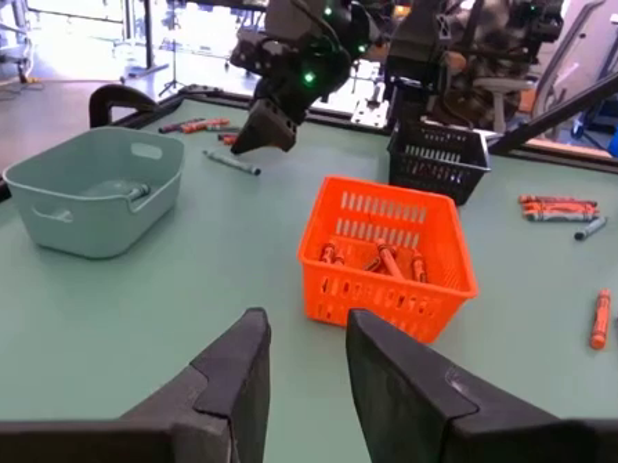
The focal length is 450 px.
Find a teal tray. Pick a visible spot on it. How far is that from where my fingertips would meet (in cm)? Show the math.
Where the fingertips would meet: at (308, 331), depth ~ 11.0 cm
Teal tray: at (76, 173), depth ~ 43.9 cm
Forward = object depth - fingertip depth = 43.9 - 11.0 = 32.9 cm
Right of the fingertips ~ -19.7 cm
Down from the fingertips ~ -9.7 cm
Straight-line distance = sqrt(forward**2 + right**2 + down**2) = sqrt(32.9**2 + (-19.7)**2 + (-9.7)**2) = 39.6 cm
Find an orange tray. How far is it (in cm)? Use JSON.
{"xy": [365, 212], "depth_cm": 41.7}
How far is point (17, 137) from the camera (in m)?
2.541
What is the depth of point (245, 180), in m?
0.547
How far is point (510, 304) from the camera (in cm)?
38.6
